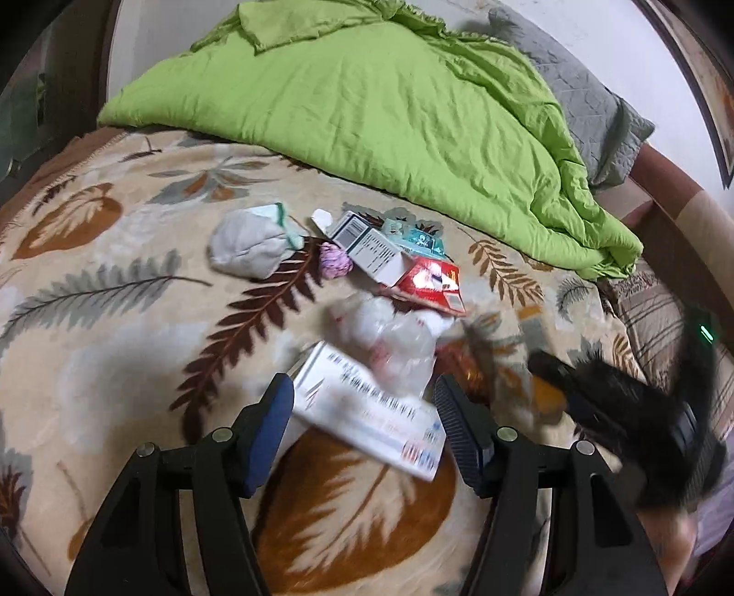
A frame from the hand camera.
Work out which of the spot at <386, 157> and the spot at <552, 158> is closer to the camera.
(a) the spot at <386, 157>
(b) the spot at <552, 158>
a

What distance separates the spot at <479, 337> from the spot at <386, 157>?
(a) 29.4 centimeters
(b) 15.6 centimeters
a

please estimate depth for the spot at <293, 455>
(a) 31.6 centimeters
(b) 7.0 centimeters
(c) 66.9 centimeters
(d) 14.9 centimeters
d

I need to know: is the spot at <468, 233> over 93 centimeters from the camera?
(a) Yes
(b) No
b

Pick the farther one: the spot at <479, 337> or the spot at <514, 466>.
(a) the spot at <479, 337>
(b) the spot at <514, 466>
a

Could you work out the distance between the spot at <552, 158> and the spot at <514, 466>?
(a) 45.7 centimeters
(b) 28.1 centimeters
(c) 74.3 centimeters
c

